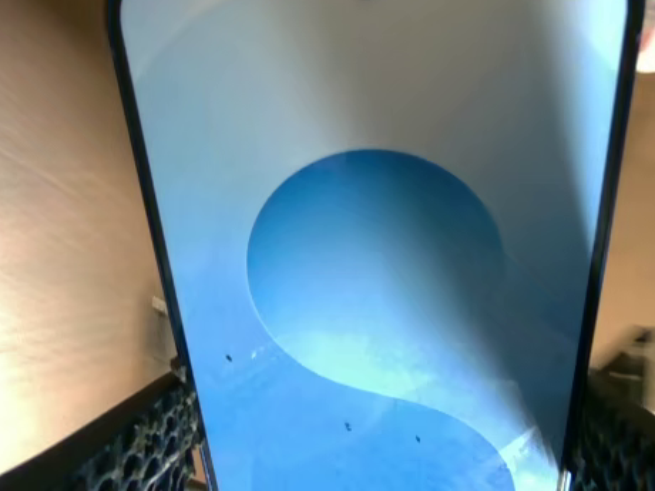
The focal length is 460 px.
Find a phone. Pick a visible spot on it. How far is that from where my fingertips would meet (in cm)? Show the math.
Where the fingertips would meet: pixel (380, 398), depth ≈ 9.5 cm
Phone: pixel (376, 118), depth ≈ 6.9 cm
Forward = object depth − fingertip depth = 6.9 − 9.5 = -2.6 cm
Right of the fingertips ≈ 0.0 cm
Down from the fingertips ≈ -5.1 cm
Distance = √(forward² + right² + down²) = √((-2.6)² + 0.0² + (-5.1)²) = 5.7 cm
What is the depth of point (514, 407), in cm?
8.5
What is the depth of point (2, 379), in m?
0.16
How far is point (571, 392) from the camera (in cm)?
8.3
